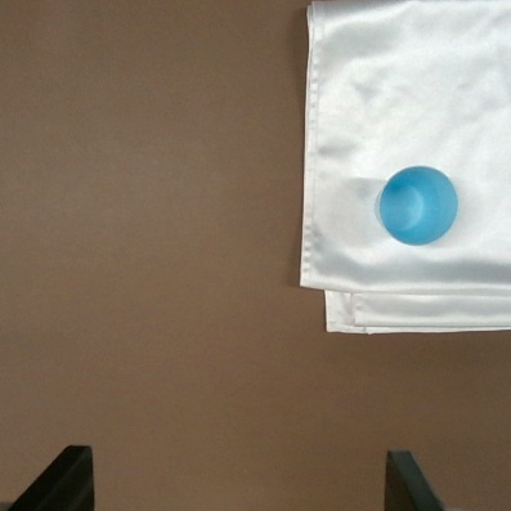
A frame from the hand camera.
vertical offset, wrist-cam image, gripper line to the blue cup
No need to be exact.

up by 11 cm

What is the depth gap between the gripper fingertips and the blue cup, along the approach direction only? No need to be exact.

31 cm

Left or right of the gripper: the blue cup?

right

